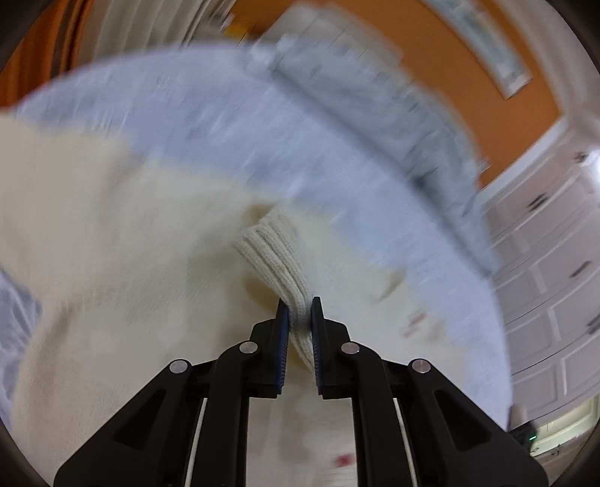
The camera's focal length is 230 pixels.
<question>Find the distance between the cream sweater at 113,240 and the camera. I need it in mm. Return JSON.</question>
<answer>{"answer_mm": 137}</answer>
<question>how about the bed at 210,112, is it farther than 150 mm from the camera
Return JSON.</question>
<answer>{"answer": true}</answer>
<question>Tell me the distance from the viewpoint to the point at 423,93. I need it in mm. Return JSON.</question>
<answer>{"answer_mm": 1165}</answer>
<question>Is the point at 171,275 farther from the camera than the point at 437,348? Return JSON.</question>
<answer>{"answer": false}</answer>
